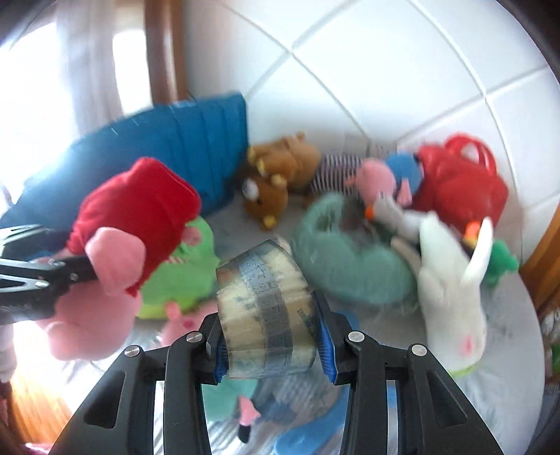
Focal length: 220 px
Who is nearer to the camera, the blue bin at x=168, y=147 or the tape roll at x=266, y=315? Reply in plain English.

The tape roll is in front.

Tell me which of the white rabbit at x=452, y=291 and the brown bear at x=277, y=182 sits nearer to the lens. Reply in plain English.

The white rabbit sits closer.

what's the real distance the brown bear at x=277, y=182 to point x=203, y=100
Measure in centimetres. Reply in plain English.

Roughly 23.8 centimetres in a straight line.

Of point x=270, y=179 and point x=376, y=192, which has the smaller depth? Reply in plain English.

That's point x=376, y=192.

